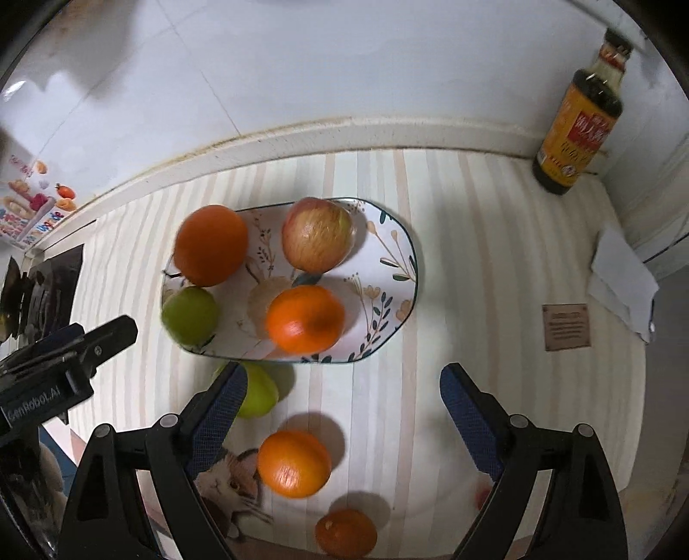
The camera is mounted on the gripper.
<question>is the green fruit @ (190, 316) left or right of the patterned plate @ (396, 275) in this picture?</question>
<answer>left</answer>
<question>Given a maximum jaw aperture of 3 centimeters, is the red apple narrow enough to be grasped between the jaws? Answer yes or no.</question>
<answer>no</answer>
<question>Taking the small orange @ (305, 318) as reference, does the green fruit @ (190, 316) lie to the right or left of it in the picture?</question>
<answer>left</answer>
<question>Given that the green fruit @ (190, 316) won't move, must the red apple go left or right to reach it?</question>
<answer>left</answer>
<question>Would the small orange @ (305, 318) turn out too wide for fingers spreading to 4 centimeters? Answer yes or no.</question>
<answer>yes</answer>
